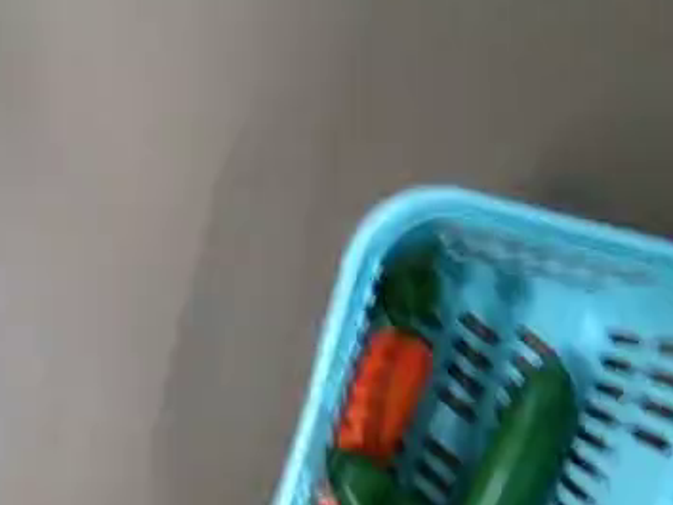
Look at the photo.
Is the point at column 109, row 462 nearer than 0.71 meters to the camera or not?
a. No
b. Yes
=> b
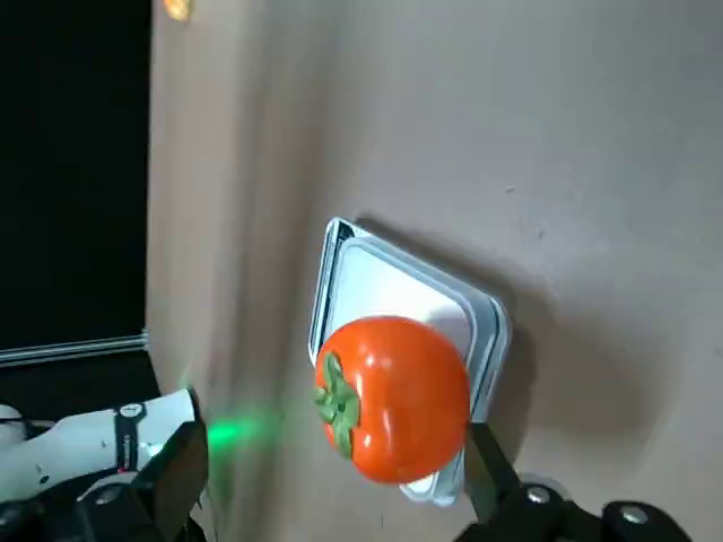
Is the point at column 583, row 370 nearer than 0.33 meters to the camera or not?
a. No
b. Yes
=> b
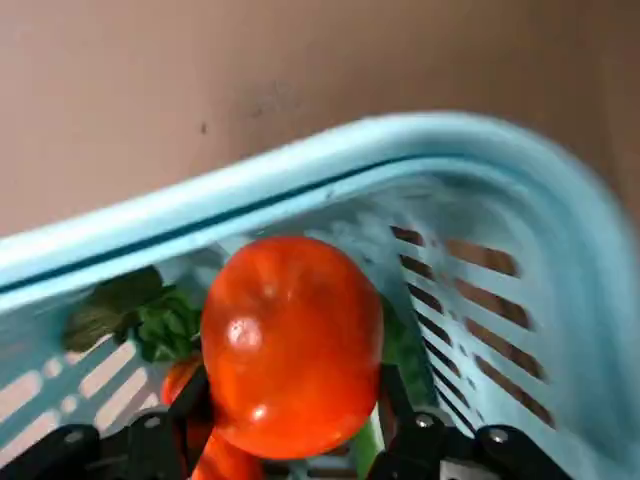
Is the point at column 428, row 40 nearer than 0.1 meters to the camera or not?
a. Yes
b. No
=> b
